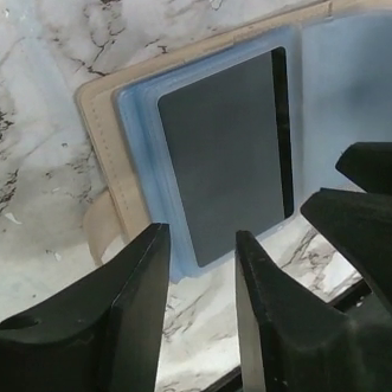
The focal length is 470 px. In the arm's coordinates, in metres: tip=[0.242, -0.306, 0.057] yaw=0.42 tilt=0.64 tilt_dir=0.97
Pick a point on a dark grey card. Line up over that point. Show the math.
Dark grey card: at (226, 161)
Going straight down, the gripper lands at: (152, 193)
Gap right in the image ≈ 0.032 m
Gap up in the image ≈ 0.005 m
Image right, in the arm's axes = (cos(yaw), sin(yaw)) = (cos(0.42), sin(0.42)) = (0.913, 0.408)
Image up, in the arm's axes = (-sin(yaw), cos(yaw)) = (-0.408, 0.913)
Move = gap right * image right + gap up * image up = 0.032 * (0.913, 0.408) + 0.005 * (-0.408, 0.913) = (0.027, 0.018) m
New position = tip + move = (0.242, -0.306) + (0.027, 0.018) = (0.269, -0.288) m
Distance to move = sqrt(0.027^2 + 0.018^2) = 0.032 m
Lined up to begin with (within 0.02 m)? 0.032 >= 0.02, so no
